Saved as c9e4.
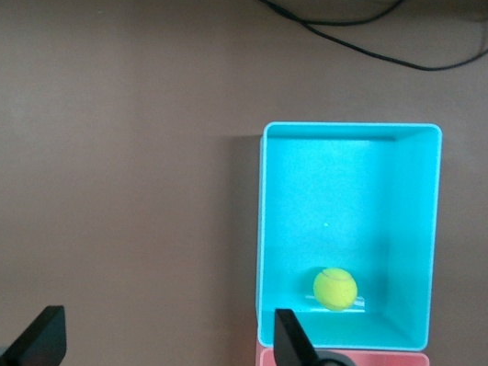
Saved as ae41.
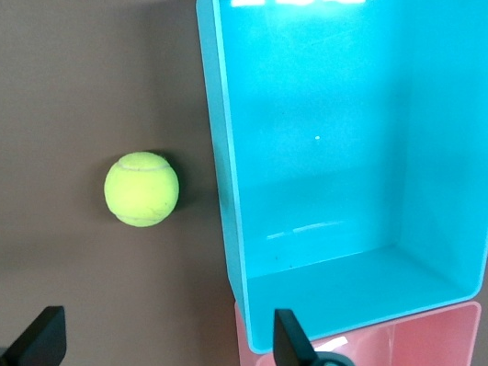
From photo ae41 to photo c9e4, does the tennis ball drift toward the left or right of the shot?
right
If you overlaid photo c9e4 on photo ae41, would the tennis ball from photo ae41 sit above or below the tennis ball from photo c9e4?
above
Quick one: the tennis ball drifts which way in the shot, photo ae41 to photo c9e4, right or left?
right
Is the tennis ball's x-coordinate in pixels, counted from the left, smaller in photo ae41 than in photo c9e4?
yes
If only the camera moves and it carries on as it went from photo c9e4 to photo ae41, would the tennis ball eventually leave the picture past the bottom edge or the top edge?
the top edge
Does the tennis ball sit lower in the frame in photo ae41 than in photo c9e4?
no
